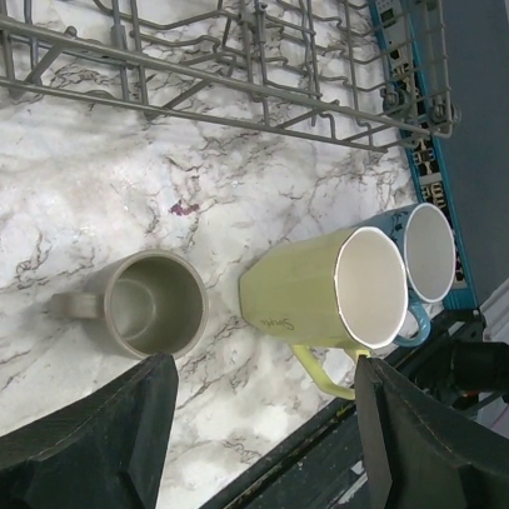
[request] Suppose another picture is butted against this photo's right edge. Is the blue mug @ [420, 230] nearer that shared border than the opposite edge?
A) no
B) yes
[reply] B) yes
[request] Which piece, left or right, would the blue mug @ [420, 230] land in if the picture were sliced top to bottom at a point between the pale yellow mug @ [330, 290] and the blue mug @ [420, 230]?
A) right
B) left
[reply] A) right
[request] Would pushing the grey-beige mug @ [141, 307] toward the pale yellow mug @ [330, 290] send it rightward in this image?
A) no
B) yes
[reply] B) yes
